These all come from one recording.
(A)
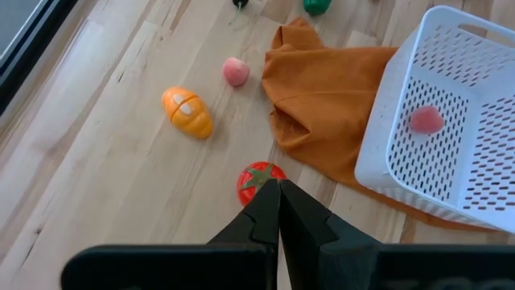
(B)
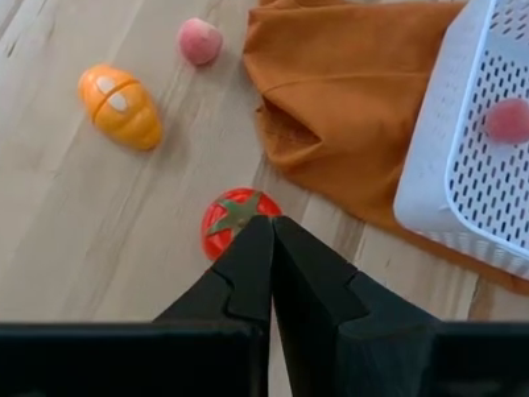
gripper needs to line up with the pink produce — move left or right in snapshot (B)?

Right

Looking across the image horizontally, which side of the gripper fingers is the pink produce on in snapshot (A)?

Right

